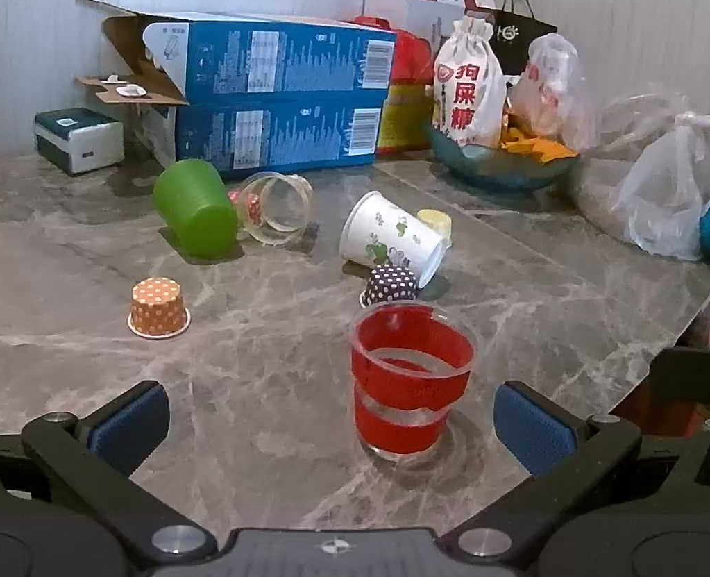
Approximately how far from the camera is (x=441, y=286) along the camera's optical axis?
48.2 cm

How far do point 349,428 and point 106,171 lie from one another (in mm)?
513

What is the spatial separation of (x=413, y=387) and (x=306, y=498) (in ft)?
0.280

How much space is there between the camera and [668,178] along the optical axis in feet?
2.066

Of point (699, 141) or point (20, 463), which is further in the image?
point (699, 141)

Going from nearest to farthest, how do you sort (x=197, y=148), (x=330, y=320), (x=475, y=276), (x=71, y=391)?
(x=71, y=391) < (x=330, y=320) < (x=475, y=276) < (x=197, y=148)

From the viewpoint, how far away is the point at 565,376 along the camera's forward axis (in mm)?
386

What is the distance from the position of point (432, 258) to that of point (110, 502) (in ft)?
1.305

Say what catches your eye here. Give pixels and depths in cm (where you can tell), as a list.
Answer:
- green cup (196, 210): 44.2 cm
- clear glass (275, 206)
- white paper cup (390, 237): 44.7 cm
- grey marble table (53, 276): 40.6 cm

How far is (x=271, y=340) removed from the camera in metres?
0.380

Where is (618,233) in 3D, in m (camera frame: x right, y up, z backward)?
(0.358, 0.071, -0.636)

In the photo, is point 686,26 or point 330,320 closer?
point 330,320

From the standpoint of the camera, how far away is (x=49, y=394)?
0.293 meters

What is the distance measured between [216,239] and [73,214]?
0.194m

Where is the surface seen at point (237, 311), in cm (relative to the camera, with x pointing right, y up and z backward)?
(-9.3, -1.9, -40.4)

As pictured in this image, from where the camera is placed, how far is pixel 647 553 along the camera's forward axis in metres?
0.053

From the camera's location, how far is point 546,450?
0.366 feet

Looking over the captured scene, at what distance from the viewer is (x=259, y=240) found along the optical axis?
50.0 cm
